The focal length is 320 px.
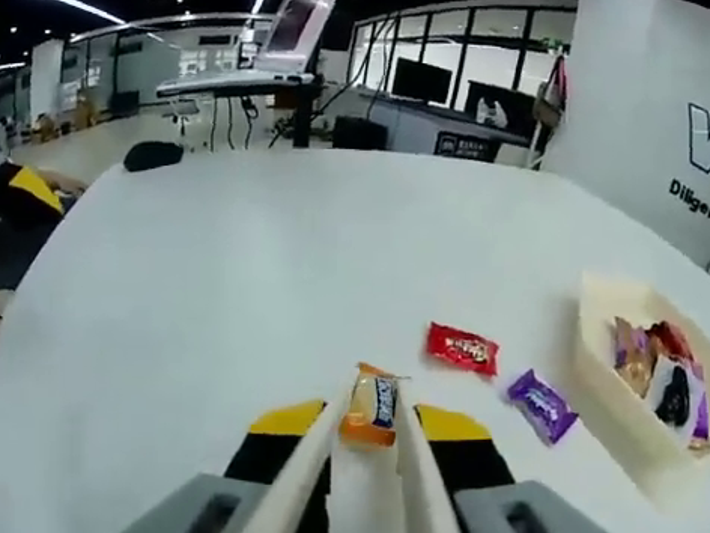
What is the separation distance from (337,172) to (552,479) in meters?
0.418

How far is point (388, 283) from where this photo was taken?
22.7cm

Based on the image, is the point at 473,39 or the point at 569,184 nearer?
the point at 569,184

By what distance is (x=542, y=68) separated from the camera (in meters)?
2.333

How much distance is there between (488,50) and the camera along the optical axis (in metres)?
2.868

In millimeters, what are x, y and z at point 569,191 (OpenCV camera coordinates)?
(556, -193, 669)

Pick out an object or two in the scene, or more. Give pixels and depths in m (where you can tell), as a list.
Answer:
- dark label (384,402)
- red wrapped candy (462,350): 0.167 m
- large glossy table (197,289): 0.189 m
- purple wrapped candy (539,405): 0.134 m
- shallow cream rectangular container (606,387): 0.131 m

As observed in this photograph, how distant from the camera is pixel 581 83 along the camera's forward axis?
1579 millimetres

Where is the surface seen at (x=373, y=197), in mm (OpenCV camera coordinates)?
(22, -80, 362)

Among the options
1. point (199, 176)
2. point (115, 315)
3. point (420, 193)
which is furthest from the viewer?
point (420, 193)

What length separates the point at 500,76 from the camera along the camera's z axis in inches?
111.11

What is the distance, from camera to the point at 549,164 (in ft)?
6.660

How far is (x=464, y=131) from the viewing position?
6.087ft

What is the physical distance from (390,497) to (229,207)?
11.03 inches

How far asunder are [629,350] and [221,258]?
12.06 inches

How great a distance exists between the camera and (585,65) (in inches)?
58.68

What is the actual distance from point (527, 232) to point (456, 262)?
0.540 ft

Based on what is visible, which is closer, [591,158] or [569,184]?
[569,184]
